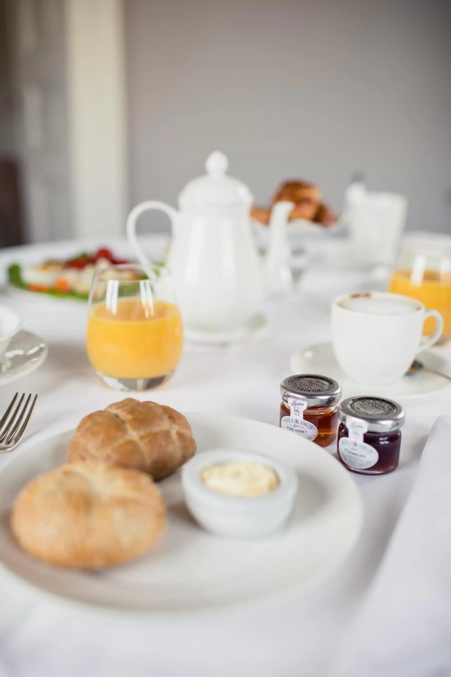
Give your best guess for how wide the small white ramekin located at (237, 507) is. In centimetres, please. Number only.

6.9

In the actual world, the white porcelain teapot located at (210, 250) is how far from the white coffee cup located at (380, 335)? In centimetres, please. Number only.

21.0

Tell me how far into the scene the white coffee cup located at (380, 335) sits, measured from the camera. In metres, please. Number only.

0.787

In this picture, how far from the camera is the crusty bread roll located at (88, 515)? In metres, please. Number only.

0.552

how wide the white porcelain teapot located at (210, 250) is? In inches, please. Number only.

6.8

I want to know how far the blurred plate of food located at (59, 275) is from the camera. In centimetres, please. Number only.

112.3

